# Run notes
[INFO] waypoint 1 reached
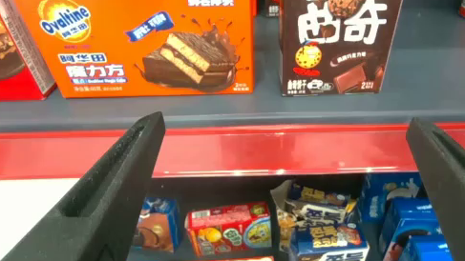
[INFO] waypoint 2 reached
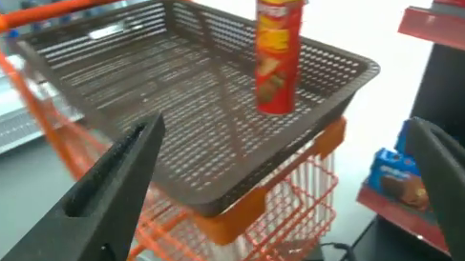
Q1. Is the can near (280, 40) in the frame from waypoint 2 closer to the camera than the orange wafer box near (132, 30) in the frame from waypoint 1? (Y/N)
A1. N

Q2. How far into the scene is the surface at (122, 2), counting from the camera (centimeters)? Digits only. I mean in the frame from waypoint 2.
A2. 67.7

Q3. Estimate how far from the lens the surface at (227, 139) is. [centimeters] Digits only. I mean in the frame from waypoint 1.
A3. 25.6

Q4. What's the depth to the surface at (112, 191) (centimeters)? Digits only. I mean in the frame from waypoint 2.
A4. 9.0

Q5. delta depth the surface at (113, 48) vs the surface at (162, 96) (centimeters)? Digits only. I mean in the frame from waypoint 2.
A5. 10.1

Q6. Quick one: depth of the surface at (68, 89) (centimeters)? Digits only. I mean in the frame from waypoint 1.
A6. 29.9

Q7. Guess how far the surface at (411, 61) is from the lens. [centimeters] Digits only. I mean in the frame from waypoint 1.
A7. 33.6

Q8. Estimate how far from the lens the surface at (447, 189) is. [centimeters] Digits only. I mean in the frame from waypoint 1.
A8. 9.3

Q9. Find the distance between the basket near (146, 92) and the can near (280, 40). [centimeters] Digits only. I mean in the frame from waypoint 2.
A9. 27.4

